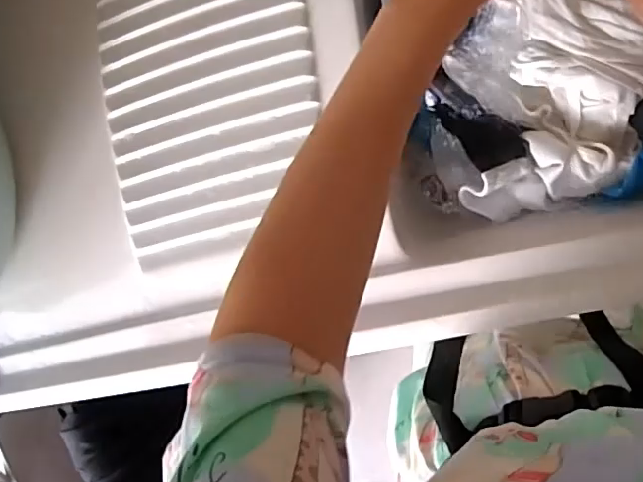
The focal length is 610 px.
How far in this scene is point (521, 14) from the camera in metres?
0.470

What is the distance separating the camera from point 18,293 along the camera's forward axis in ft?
2.023

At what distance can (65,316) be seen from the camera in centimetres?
60.5

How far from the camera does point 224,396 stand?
0.914 ft

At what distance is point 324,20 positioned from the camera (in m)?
0.494

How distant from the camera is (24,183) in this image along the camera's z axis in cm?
58.9

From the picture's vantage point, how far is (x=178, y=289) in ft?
1.862

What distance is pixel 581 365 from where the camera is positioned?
42.7 cm

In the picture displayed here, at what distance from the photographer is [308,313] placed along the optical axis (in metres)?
0.321
